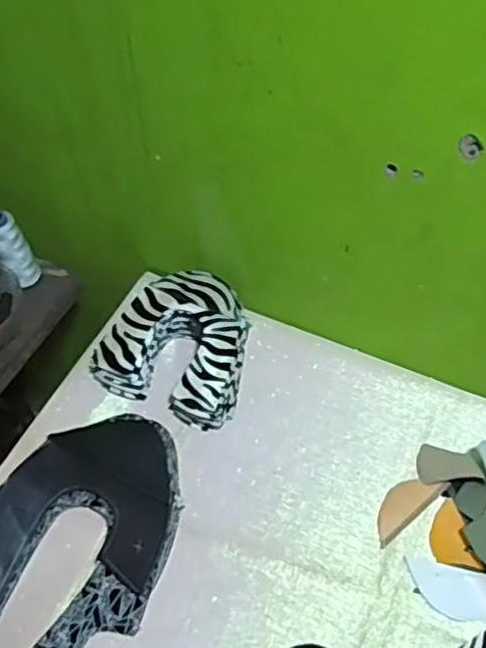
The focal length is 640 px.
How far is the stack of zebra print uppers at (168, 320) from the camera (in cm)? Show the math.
Edges: (96, 344), (237, 402)
True span ~ 18.5 cm
Span in the image = sqrt((237 - 96)**2 + (402 - 344)**2) = 152 px
Distance from the camera = focal length * true span / span in the image = 640 * 18.5 / 152 = 77.9 cm
